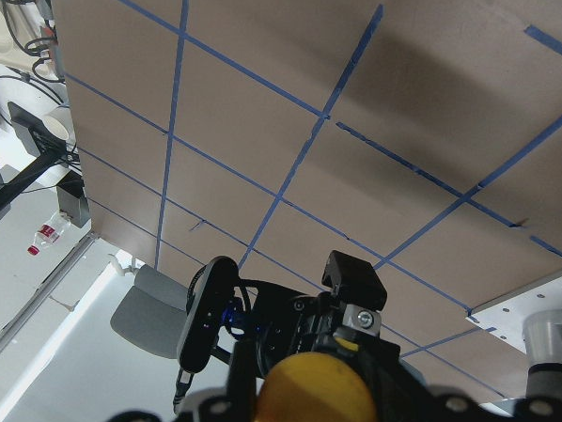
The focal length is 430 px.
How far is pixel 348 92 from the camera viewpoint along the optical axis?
0.58 m

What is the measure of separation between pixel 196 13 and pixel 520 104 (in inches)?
16.80

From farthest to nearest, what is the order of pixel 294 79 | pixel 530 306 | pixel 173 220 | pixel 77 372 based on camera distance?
pixel 77 372
pixel 173 220
pixel 530 306
pixel 294 79

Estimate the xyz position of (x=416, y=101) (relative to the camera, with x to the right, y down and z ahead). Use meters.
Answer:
(0.172, -0.138, 0.549)

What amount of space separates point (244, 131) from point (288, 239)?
291mm

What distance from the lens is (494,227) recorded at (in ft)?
2.15

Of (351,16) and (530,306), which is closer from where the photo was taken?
(351,16)

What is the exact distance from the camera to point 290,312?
30.3 centimetres

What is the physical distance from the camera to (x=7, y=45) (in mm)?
913

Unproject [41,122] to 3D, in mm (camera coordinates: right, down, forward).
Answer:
(-630, -233, 1139)

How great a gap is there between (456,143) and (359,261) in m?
0.36

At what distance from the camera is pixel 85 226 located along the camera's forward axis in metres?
1.47

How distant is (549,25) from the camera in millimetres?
423

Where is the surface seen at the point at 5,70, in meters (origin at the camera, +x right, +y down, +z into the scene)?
(-0.660, -0.338, 1.030)

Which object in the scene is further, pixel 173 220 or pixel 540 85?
pixel 173 220

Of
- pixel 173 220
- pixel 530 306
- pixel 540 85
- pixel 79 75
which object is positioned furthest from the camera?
pixel 173 220

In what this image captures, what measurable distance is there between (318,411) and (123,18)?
679 mm

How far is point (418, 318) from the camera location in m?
0.95

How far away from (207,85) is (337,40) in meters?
0.24

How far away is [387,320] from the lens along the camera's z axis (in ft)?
3.32

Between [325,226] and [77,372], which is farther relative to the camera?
[77,372]

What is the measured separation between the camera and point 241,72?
25.12 inches

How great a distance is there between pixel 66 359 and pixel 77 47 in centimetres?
204.9
